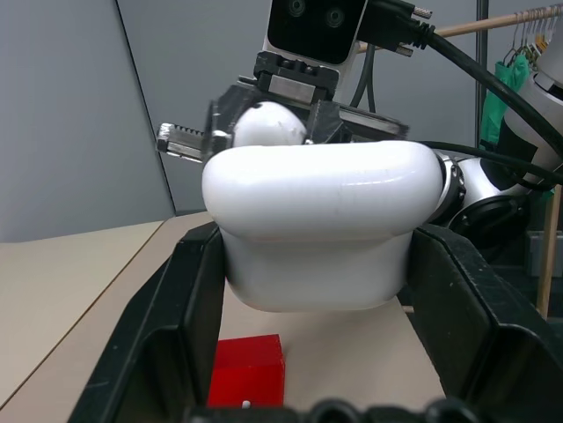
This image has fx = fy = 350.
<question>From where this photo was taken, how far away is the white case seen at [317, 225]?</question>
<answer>It's 72 mm away.</answer>
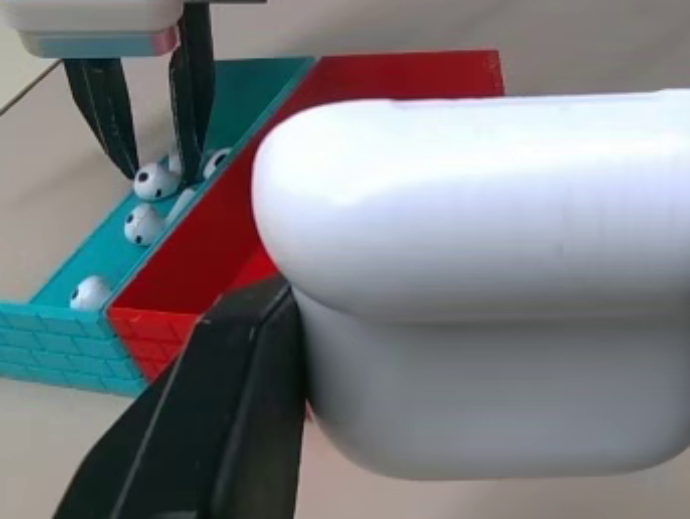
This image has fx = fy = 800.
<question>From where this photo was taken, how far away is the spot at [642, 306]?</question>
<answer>It's 75 mm away.</answer>
